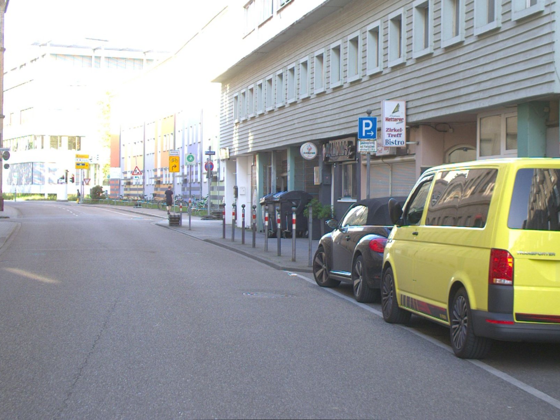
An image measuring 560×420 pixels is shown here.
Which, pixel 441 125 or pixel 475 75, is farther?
pixel 441 125

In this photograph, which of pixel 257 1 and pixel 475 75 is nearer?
pixel 475 75

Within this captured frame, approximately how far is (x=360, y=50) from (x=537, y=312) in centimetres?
2084

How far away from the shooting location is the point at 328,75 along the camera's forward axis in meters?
34.4

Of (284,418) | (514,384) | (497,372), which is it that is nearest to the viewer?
(284,418)

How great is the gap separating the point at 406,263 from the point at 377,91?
1577 centimetres

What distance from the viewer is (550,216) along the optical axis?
10.5m

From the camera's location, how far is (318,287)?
63.1 feet

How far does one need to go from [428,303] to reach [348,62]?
67.2 ft

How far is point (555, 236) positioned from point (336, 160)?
78.6 ft

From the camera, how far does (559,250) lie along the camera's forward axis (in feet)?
34.3

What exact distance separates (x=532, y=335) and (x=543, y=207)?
111 centimetres

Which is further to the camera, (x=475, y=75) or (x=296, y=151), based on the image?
(x=296, y=151)

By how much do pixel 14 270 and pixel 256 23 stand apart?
94.2ft

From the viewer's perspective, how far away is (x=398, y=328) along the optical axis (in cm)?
1386

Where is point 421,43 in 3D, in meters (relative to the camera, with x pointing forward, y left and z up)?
(25.51, -3.02, 3.53)

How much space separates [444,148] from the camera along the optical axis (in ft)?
84.4

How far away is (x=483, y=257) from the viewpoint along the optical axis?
35.9 ft

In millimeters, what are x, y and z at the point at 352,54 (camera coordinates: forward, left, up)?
(31478, -1913, 4051)

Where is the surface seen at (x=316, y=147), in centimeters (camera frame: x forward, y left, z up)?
(3486, -108, 182)

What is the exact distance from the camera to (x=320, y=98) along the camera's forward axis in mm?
35316

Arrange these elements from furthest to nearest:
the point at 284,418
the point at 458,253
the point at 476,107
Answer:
the point at 476,107
the point at 458,253
the point at 284,418

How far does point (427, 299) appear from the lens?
12.8 metres
